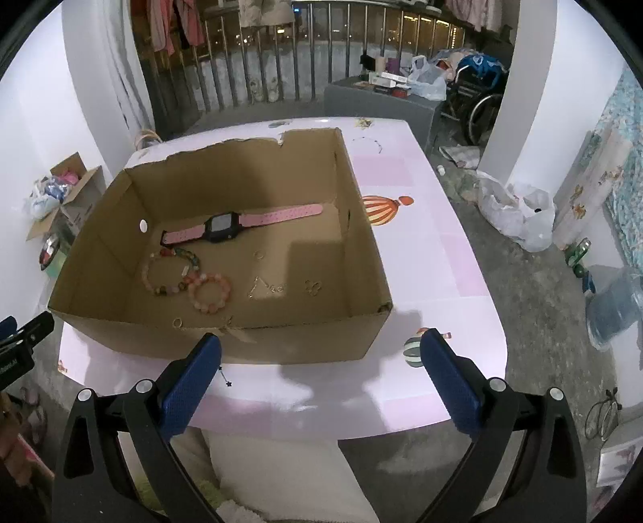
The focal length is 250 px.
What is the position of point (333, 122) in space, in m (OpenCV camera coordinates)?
(0.031, -0.306, 0.462)

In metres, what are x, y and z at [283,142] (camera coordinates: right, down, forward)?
(-0.038, -0.133, 0.242)

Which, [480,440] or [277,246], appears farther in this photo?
[277,246]

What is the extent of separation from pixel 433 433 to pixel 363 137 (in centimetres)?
73.6

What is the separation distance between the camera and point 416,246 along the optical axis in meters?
0.270

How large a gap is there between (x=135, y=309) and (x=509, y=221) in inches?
47.19

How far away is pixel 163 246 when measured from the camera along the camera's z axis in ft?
0.908

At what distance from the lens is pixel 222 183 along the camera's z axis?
10.77 inches

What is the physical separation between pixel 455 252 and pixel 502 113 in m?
1.144

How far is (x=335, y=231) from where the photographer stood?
0.284 metres

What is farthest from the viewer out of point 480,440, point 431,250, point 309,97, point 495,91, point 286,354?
point 309,97

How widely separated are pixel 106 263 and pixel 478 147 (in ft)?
5.476

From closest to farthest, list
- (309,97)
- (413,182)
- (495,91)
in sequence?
(413,182)
(495,91)
(309,97)

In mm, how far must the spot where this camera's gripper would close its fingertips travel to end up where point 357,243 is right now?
72

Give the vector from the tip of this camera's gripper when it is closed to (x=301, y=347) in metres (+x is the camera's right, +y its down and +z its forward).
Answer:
(-0.013, 0.017, 0.027)

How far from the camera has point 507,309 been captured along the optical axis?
2.195 ft

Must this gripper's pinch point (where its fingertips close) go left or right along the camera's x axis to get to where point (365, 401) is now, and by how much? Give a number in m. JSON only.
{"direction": "right", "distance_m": 0.038}

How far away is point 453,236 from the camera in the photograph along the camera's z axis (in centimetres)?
27.7

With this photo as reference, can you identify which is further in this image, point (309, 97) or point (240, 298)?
point (309, 97)

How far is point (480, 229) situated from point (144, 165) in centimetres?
111.1

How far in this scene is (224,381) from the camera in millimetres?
192

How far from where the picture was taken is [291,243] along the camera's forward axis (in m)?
0.277

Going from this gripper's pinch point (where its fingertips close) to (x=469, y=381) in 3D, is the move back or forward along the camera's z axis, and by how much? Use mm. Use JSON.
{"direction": "back", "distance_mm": 69}

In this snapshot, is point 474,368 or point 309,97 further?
point 309,97

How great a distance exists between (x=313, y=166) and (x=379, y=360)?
8.49 inches

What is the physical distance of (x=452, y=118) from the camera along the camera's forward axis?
1180 mm

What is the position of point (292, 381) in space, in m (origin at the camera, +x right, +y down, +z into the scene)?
(-0.023, 0.098, 0.193)
